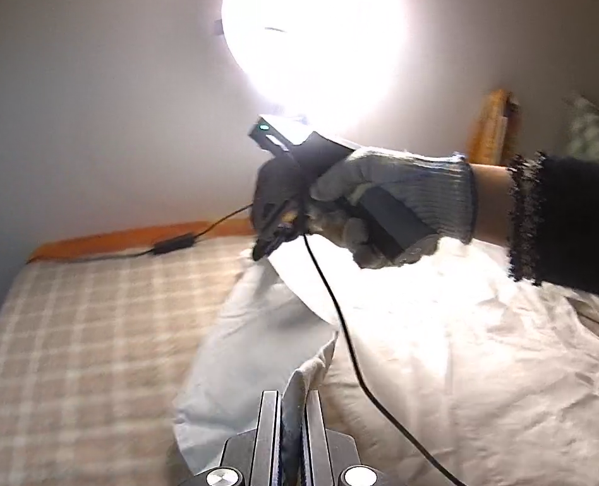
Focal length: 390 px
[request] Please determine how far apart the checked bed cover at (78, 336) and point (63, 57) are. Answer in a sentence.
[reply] distance from the checked bed cover at (78, 336) to point (63, 57) is roughly 380mm
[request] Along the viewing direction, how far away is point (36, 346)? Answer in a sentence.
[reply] Looking through the camera, point (36, 346) is about 336mm away.
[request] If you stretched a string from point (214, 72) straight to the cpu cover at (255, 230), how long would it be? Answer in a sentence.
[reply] The camera can't see the cpu cover from here.
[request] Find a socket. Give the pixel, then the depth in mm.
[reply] This photo doesn't show any socket.
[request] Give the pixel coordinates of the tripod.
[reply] I don't see a tripod.
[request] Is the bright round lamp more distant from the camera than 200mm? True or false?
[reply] True.
